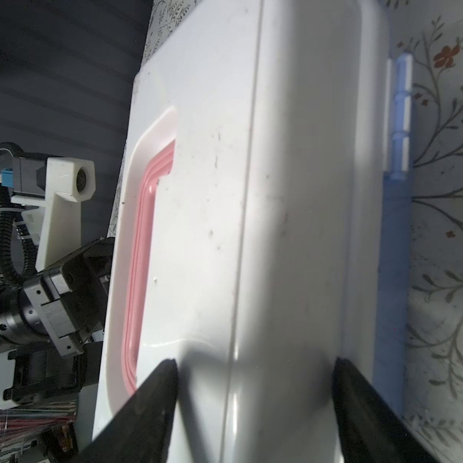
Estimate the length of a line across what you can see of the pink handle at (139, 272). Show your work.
Actual size ≈ 12.9 cm
Opposite edges: (123, 378), (159, 152)
Apparent size = sqrt((159 - 123)^2 + (378 - 152)^2) = 229 px
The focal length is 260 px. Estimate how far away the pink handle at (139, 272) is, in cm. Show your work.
Distance = focal length * actual size / apparent size = 260 * 12.9 / 229 = 14.6 cm
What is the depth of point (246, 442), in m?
0.068
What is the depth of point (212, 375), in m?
0.075
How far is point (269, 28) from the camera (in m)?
0.073
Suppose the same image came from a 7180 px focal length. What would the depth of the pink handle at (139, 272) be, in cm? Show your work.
Distance = focal length * actual size / apparent size = 7180 * 12.9 / 229 = 404.5 cm
